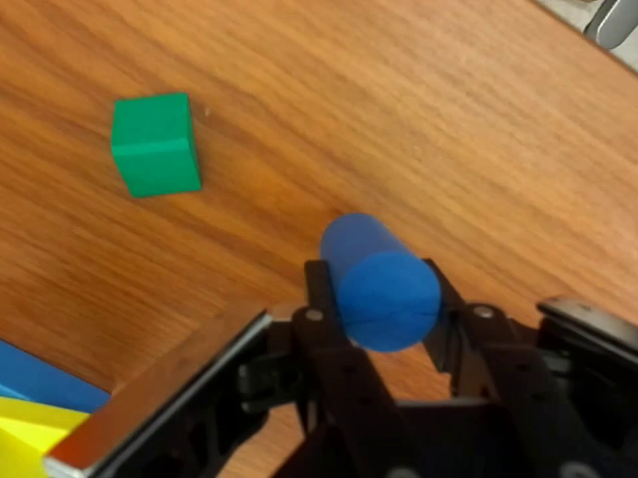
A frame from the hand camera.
The depth of the surface at (282,58) is 0.21 m.
The surface at (258,294) appears at a camera distance of 0.23 m.
In camera coordinates, the surface at (475,167) has a depth of 0.23 m.
The z-distance from the camera to the surface at (253,166) is 0.21 m.
The range from the camera to the surface at (133,390) is 0.09 m.
The Euclidean distance from the surface at (475,167) to the surface at (258,294) measures 0.12 m.
The photo places the surface at (173,291) at a depth of 0.22 m.
The camera sees the surface at (613,201) at a depth of 0.23 m.
